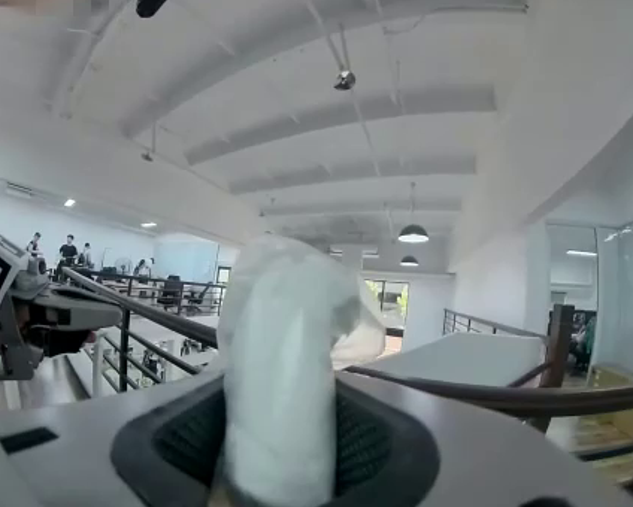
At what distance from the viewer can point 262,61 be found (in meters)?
1.92

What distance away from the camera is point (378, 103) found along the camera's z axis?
113.43 inches

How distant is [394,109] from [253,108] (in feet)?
6.79

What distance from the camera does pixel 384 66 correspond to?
7.184ft

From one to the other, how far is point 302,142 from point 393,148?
1.63 metres

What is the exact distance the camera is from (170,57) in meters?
1.81

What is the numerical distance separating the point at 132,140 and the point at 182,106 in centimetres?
144.3

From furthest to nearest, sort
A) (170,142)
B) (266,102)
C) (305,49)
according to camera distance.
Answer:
(170,142), (266,102), (305,49)

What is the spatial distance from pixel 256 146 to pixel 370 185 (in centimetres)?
263.6

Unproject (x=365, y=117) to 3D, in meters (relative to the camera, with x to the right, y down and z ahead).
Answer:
(0.746, -1.956, 2.972)

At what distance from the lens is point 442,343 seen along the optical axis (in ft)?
5.63

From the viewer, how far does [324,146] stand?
389.3cm

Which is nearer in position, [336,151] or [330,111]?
[330,111]

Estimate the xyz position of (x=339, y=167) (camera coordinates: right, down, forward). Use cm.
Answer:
(51.9, -181.4, 463.6)

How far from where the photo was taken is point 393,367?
1.76 meters

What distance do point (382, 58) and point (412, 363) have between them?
311.0cm

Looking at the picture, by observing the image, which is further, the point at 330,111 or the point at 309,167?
the point at 309,167

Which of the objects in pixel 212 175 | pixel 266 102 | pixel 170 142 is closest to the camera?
pixel 266 102

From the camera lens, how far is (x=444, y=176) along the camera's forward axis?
4171 millimetres

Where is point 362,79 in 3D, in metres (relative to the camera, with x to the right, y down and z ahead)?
(0.637, -2.172, 2.434)

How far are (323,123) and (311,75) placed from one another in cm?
85.9

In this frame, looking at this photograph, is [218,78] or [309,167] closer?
[218,78]

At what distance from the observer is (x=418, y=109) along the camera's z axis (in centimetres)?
271.9
